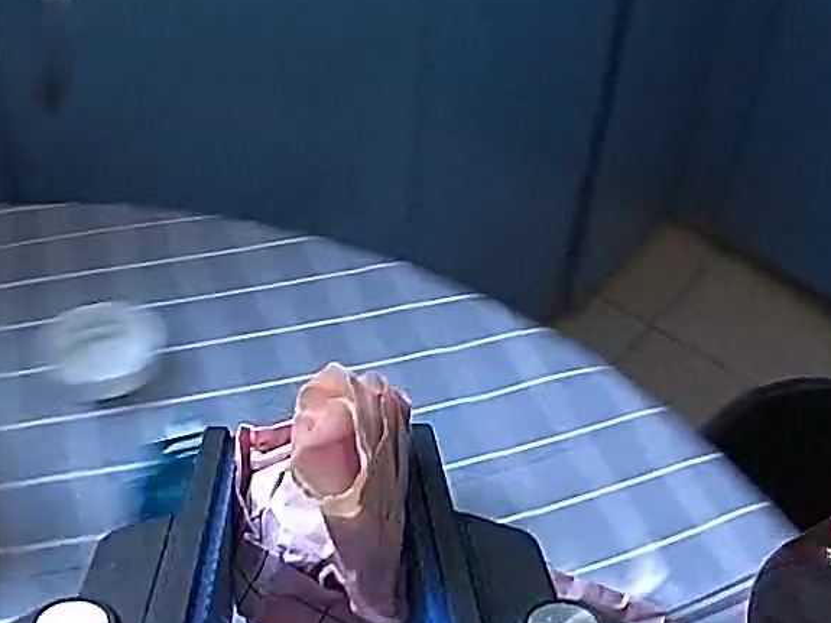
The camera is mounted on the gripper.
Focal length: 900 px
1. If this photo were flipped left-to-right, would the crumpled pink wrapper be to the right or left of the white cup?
left
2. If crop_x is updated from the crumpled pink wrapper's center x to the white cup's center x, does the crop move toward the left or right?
left
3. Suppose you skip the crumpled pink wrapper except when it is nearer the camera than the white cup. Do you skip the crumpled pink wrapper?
no
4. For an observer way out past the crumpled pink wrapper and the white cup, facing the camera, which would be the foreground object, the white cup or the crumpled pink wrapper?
the white cup
